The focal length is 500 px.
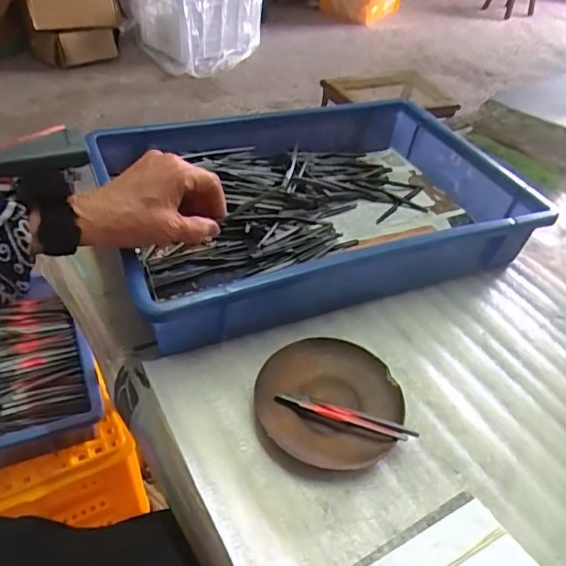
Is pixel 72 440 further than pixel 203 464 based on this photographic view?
Yes

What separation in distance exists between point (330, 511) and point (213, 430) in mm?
101

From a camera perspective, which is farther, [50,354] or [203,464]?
[50,354]

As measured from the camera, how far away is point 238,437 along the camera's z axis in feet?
1.251

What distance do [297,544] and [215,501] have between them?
61 millimetres

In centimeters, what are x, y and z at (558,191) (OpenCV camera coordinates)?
(40.4, -13.3, 74.2)

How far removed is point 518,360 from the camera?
0.464 m

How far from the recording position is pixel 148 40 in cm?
211.9

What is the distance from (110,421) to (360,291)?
1.415 feet

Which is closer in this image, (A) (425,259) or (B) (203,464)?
(B) (203,464)

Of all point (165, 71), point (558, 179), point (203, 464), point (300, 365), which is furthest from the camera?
point (165, 71)

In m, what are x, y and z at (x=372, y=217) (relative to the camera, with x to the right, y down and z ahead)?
(0.107, -0.078, 0.601)

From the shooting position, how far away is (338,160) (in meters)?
0.656

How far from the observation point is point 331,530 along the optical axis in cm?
34.2

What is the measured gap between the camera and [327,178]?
61.4cm

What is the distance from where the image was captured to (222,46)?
2317 mm

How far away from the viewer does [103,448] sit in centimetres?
68.9

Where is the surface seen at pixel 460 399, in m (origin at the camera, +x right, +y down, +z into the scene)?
(0.148, 0.097, 0.423)

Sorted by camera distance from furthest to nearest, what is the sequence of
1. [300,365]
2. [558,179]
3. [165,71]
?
[165,71], [558,179], [300,365]

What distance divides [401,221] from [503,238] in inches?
5.20

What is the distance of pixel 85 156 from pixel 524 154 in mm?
658

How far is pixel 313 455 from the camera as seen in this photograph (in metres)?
0.376

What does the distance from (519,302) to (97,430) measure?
554 millimetres
